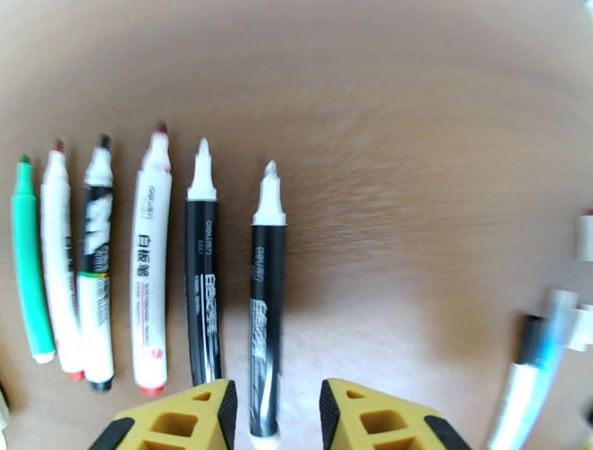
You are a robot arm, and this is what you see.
Which of the white pen @ (58,264) or the black-barrelled plastic marker pen @ (268,230) does not have the other one to its right, from the camera's view?
A. the black-barrelled plastic marker pen B. the white pen
Answer:
A. the black-barrelled plastic marker pen
With the camera's rightward direction counted as positive, is the sideways correction the gripper needs to line up with the white pen @ (58,264) positive or negative?
A. negative B. positive
Answer:
A. negative
